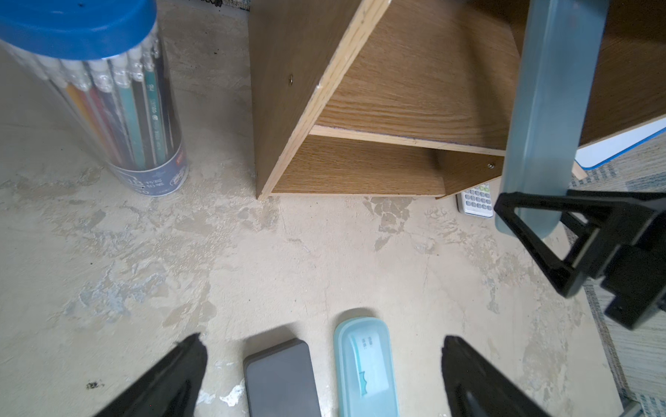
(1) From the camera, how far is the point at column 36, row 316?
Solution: 207 millimetres
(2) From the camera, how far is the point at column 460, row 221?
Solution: 455 millimetres
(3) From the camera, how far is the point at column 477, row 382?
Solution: 80 millimetres
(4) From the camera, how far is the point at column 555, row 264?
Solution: 184 millimetres
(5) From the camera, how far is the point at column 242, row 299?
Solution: 277 millimetres
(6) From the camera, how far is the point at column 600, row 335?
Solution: 553 millimetres
